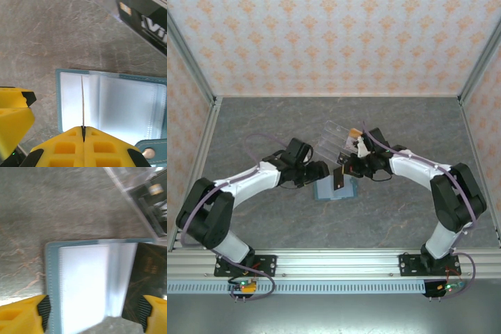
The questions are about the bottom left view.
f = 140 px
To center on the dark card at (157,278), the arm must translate right.
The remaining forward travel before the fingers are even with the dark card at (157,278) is 0.038 meters.
